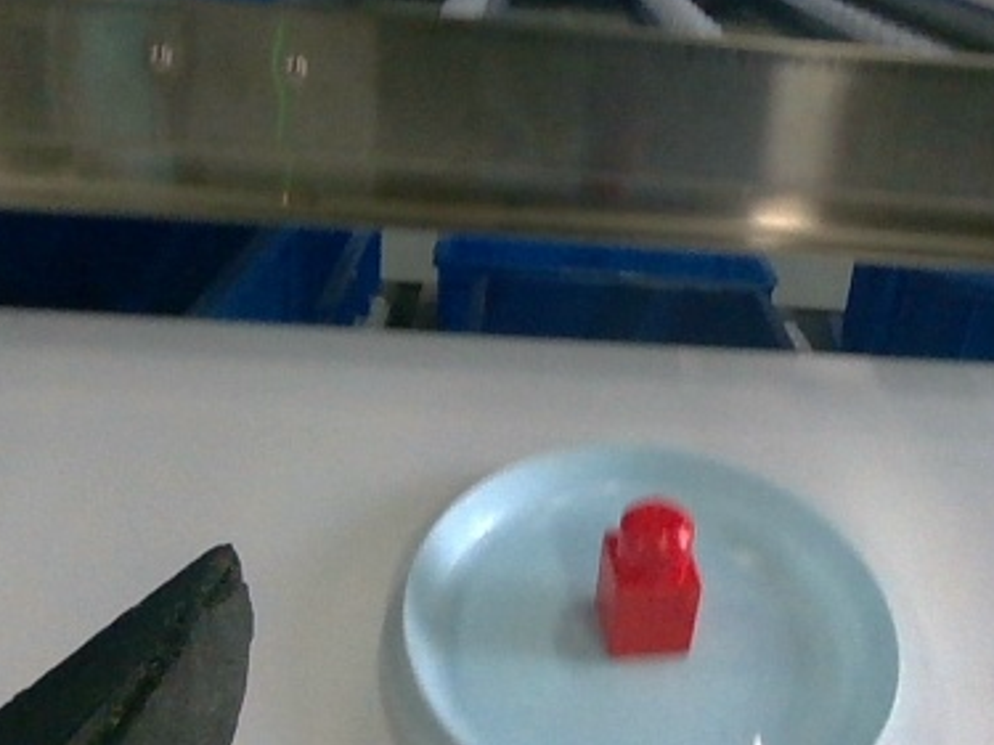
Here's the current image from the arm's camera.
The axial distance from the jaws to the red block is 20.7 cm.
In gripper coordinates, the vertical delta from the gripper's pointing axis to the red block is 19.4 cm down.
